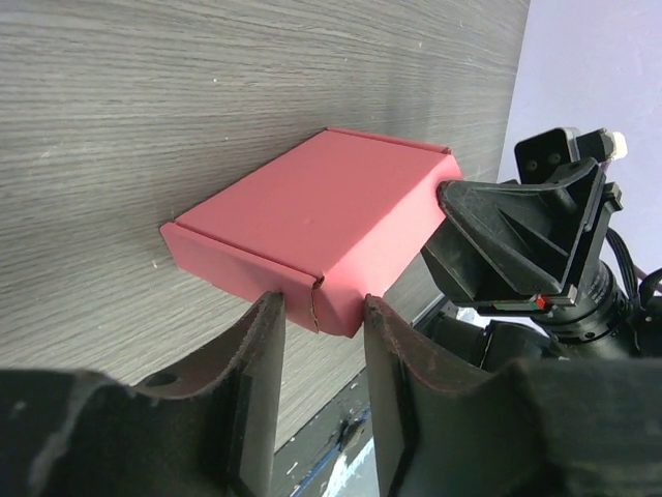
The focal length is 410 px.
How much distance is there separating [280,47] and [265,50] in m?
0.012

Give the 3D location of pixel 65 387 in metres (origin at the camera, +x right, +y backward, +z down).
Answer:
(-0.022, -0.033, 0.011)

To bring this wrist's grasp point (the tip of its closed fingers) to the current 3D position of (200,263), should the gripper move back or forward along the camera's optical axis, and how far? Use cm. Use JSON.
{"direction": "forward", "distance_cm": 2.1}

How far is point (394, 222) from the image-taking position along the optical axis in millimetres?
171

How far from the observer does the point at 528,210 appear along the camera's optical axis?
22.3cm

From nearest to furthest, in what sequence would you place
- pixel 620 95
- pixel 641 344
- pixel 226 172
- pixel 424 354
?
pixel 424 354 < pixel 226 172 < pixel 641 344 < pixel 620 95

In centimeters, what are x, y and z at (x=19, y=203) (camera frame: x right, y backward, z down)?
(-10.1, -12.9, -1.5)

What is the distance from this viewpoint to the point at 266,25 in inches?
7.69

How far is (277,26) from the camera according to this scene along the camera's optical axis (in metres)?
0.202

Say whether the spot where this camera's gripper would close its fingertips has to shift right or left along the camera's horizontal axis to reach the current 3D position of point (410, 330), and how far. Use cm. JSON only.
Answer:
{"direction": "right", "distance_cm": 2.3}

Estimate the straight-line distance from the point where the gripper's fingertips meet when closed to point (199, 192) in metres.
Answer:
0.082

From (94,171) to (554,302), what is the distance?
22.5 centimetres

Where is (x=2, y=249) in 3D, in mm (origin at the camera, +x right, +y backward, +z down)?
(-105, -128, -1)

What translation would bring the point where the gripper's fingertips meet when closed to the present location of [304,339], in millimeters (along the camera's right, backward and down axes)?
(-16, -144, 45)

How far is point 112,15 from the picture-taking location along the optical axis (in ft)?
0.454

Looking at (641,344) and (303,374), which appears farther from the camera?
(303,374)

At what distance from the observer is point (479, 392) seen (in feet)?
0.144

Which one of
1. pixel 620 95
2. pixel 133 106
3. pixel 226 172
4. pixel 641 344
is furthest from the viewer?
pixel 620 95

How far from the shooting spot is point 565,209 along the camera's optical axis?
0.230 m

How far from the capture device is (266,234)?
6.31 inches

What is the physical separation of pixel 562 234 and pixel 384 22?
0.184m

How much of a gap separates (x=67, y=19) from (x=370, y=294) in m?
0.135

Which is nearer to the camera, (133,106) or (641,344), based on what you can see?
(133,106)

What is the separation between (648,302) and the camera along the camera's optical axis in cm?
25.3

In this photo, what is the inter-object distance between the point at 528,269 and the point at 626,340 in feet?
0.385

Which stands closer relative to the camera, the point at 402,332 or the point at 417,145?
the point at 402,332

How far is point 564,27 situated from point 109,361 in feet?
2.363
